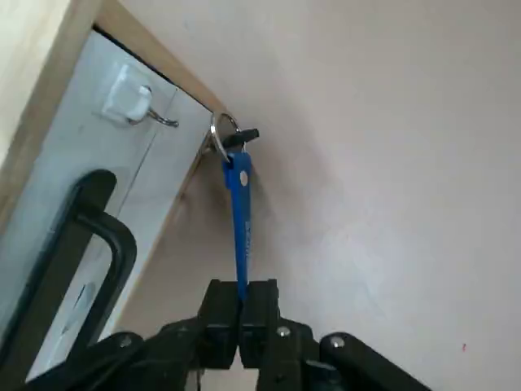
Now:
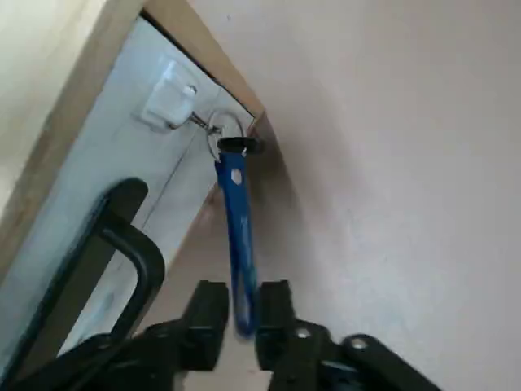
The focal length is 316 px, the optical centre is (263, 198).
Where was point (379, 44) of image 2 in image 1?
[323, 40]
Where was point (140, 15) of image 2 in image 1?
[92, 28]
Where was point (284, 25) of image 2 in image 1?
[236, 28]
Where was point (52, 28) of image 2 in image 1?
[19, 43]
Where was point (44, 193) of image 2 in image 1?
[23, 180]
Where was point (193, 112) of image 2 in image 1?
[150, 109]
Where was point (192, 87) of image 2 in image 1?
[147, 87]
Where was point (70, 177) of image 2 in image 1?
[45, 167]
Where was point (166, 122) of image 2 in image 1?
[126, 118]
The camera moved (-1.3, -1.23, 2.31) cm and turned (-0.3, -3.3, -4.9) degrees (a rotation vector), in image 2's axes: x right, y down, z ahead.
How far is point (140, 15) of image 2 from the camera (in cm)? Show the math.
Same point in image 1: (92, 28)
Lens distortion: small
Without the rotation = (92, 28) rotated by (0.3, 3.3, 4.9) degrees = (129, 18)
Disparity in x = 129 − 140 = -11 px
Pixels from centre = 129 − 263 = -134 px
Depth = (focal length × move right − pixels from centre × move ahead) / disparity = (316 × (-1.3) − (-134) × 2.31) / (-11) = (-410.8 − (-309.54)) / (-11) = -101.26 / (-11) = 9.2 cm
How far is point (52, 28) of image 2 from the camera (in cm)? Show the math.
Same point in image 1: (19, 43)
Lens distortion: small
Without the rotation = (19, 43) rotated by (0.3, 3.3, 4.9) degrees = (60, 28)
Disparity in x = 60 − 52 = 8 px, too small to triangulate
Depth ≈ 7.7 cm
